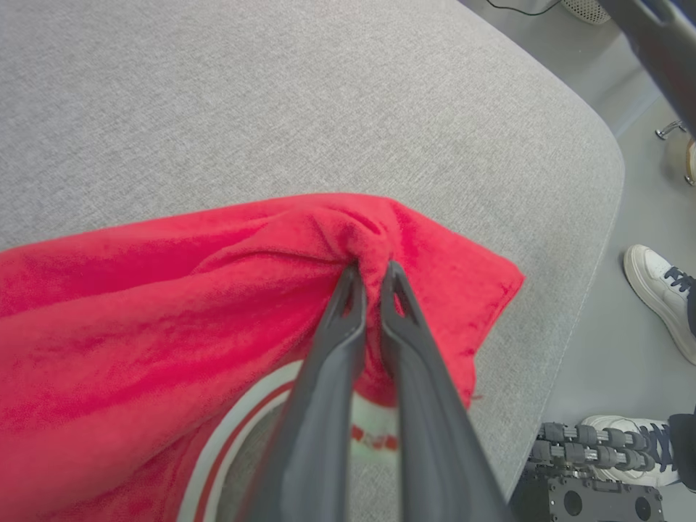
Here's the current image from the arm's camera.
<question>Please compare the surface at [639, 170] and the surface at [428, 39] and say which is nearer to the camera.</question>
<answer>Should be the surface at [428, 39].</answer>
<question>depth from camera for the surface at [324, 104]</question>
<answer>Roughly 24.2 centimetres.</answer>
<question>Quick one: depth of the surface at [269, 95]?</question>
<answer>About 23.0 centimetres from the camera.</answer>
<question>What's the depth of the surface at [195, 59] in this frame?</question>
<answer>Maybe 22.7 centimetres.</answer>
